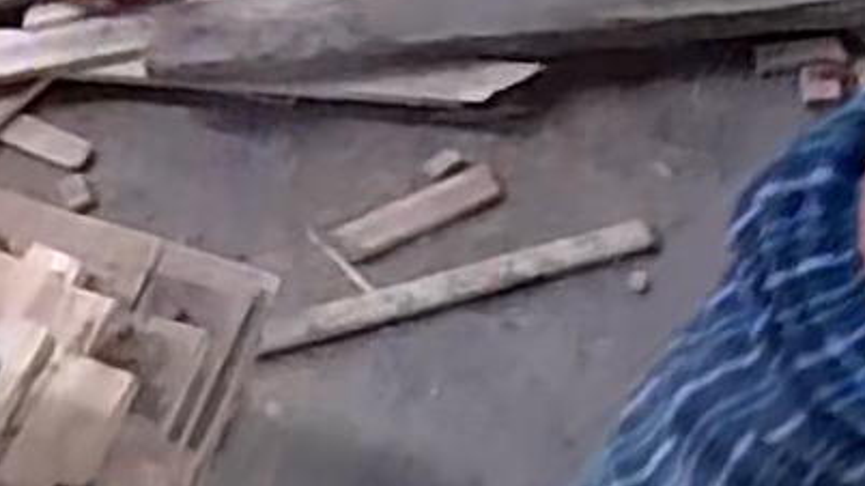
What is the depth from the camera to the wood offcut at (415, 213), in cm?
176.1
